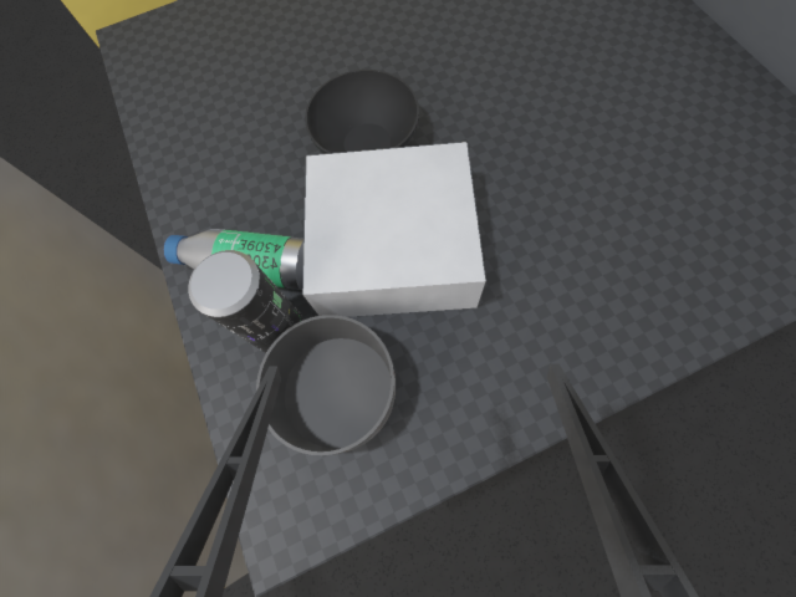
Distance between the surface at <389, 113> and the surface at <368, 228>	7.7 in
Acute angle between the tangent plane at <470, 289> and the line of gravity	0 degrees
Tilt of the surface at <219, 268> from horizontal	0 degrees
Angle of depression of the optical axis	69 degrees
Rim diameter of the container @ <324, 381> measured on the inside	4.3 in
